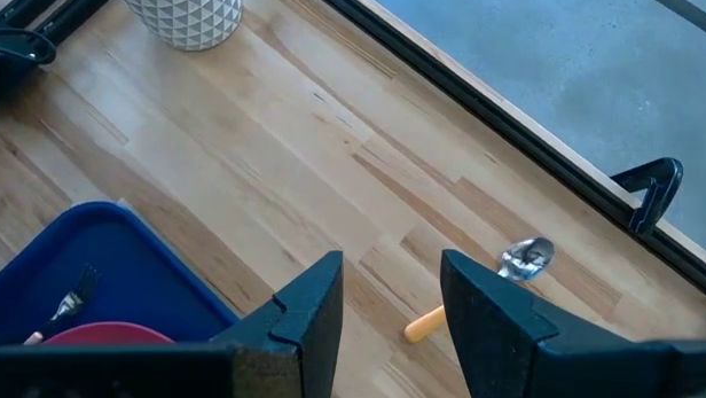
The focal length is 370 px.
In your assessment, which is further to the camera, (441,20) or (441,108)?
(441,20)

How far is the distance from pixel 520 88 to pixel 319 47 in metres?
1.125

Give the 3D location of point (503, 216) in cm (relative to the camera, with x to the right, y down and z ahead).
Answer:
(18.0, 2.1, 43.8)

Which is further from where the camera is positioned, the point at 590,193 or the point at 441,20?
the point at 441,20

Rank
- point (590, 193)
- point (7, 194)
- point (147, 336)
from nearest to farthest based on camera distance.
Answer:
point (147, 336), point (590, 193), point (7, 194)

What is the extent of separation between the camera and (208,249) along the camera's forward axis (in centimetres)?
44.6

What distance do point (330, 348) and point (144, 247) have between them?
43.6 centimetres

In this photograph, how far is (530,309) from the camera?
6.9 cm

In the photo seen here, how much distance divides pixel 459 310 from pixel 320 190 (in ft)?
1.220

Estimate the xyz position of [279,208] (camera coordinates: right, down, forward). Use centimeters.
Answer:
(-8.9, 1.1, 45.2)

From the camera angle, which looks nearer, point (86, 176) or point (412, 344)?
point (412, 344)

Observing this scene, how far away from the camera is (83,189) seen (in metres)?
0.466

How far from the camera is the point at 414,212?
0.444 metres

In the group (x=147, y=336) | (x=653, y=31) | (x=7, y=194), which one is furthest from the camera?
(x=653, y=31)

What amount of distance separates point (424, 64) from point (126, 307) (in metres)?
0.463

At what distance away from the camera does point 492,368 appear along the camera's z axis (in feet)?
0.240

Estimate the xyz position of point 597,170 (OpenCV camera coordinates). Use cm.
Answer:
(29.2, -3.4, 43.5)

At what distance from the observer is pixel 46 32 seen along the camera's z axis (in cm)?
49.5

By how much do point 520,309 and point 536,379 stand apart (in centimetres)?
1.3

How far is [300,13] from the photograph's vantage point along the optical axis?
1.650 ft

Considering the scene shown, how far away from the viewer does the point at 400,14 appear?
1462mm

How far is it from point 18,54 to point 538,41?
1.531 m

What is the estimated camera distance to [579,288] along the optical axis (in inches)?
16.47
